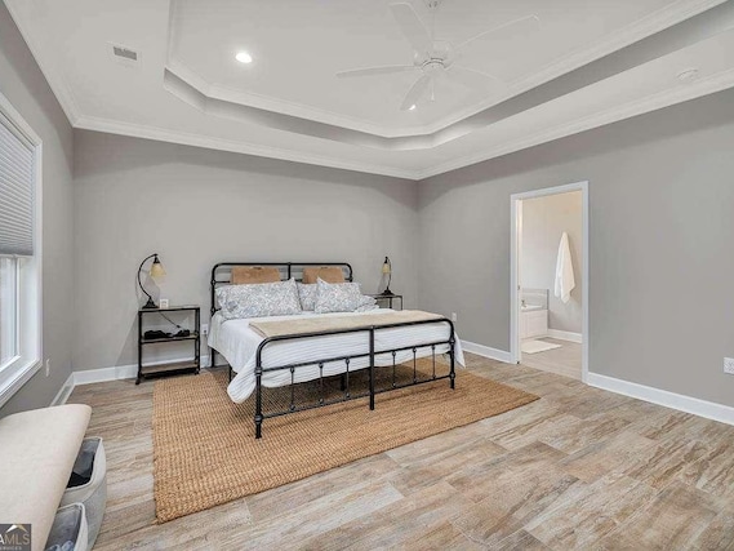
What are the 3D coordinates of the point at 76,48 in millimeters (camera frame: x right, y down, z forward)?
(-2087, -1630, 2560)

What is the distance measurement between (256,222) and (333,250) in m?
1.19

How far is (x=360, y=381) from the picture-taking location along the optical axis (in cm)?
398

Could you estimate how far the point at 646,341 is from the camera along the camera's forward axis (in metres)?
3.45

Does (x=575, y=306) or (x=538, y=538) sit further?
(x=575, y=306)

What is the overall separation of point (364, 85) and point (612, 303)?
3.30m

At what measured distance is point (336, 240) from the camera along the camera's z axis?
536 cm

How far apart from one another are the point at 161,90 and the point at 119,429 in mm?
2865

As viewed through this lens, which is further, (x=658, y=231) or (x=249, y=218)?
(x=249, y=218)

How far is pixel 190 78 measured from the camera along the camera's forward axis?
3321 mm

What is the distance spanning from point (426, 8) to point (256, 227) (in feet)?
10.4

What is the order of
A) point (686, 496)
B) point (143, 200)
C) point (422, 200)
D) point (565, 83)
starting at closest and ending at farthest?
point (686, 496)
point (565, 83)
point (143, 200)
point (422, 200)

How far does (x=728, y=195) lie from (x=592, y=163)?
1.15m

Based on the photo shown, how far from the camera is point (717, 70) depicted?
9.26ft

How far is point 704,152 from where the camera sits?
120 inches

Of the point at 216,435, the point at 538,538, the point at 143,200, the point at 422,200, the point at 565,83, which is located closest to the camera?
the point at 538,538

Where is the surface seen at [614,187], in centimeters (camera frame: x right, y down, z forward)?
(247, -88, 364)

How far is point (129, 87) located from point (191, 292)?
7.21 feet

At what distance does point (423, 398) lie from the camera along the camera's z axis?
11.2 feet

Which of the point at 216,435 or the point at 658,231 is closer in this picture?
the point at 216,435

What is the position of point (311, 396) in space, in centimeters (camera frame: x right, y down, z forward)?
(-55, 118, 351)

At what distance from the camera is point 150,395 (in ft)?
11.4

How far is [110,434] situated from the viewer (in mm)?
2690
